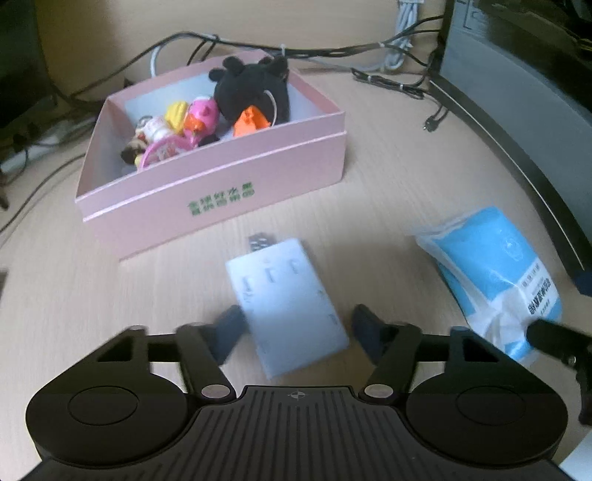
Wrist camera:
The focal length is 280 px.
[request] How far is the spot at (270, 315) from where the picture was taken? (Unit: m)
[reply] Depth: 0.148 metres.
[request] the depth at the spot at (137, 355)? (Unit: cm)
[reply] 7.1 centimetres, roughly.
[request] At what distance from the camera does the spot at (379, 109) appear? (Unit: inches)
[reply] Roughly 11.9 inches.
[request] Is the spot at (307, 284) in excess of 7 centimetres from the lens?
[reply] yes
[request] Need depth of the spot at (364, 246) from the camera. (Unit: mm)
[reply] I'd say 192 millimetres.
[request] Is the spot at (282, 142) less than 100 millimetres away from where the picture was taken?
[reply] no
